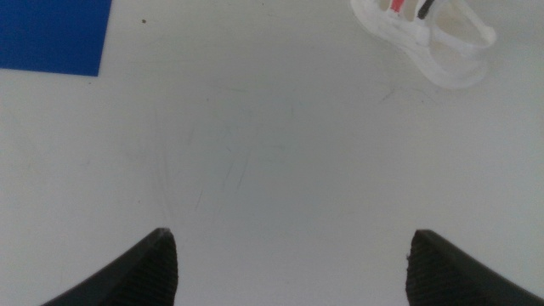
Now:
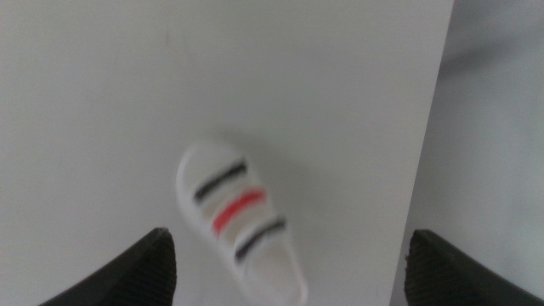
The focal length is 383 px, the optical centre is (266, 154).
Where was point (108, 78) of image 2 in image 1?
out of view
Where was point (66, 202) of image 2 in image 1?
[273, 36]
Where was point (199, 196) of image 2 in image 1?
out of view
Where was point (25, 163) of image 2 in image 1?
[241, 14]
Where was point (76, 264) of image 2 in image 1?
[289, 78]
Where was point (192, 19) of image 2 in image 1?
out of view
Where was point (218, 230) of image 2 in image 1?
[398, 11]
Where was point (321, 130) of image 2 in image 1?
out of view
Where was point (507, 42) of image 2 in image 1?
out of view
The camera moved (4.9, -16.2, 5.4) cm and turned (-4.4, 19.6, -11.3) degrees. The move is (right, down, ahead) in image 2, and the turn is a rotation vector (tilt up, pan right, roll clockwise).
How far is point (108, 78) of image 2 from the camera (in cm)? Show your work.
In image 1: out of view, so can't triangulate
Depth by eye ≈ 26.1 cm
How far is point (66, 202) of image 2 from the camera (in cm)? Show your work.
In image 1: (273, 36)
Lens distortion: small
Without the rotation = (273, 36) rotated by (4.4, -19.6, 11.3) degrees = (165, -13)
Parallax in y = -13 − 202 = -215 px
Pixels from centre = -13 − 154 = -167 px
Depth = (focal length × move down − pixels from centre × move ahead) / parallax = (383 × (-16.2) − (-167) × 5.4) / (-215) = (-6204.6 − (-901.8)) / (-215) = -5302.8 / (-215) = 24.7 cm
